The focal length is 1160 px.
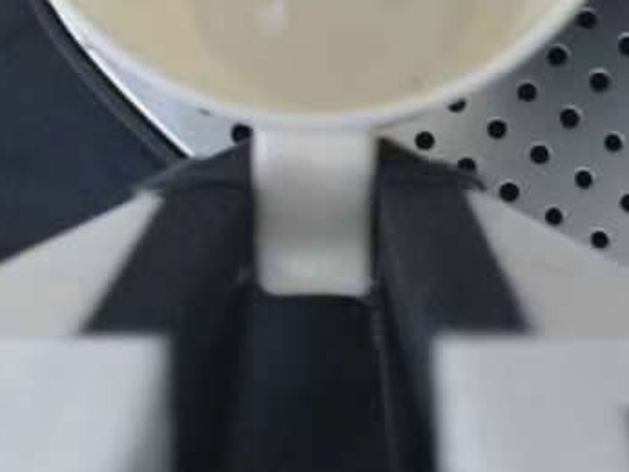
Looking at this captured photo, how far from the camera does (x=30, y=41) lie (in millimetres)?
254

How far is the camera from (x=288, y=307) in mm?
247

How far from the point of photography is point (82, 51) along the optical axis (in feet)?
0.72

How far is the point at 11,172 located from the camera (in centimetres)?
25.2

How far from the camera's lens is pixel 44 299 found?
0.264ft

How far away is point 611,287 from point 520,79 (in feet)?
0.46

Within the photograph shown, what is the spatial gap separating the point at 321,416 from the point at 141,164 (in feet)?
0.22

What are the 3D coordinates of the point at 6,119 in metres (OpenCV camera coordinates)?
(-0.067, -0.026, 0.253)

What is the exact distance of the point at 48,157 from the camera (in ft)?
0.82

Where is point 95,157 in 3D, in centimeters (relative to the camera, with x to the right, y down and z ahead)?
(-4.7, -1.7, 25.1)

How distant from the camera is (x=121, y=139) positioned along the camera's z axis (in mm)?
251

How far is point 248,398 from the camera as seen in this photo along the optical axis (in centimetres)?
24.5

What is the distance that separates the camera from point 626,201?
0.711 ft

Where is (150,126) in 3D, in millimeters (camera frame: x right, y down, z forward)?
(-31, -20, 216)

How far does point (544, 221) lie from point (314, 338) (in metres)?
0.06
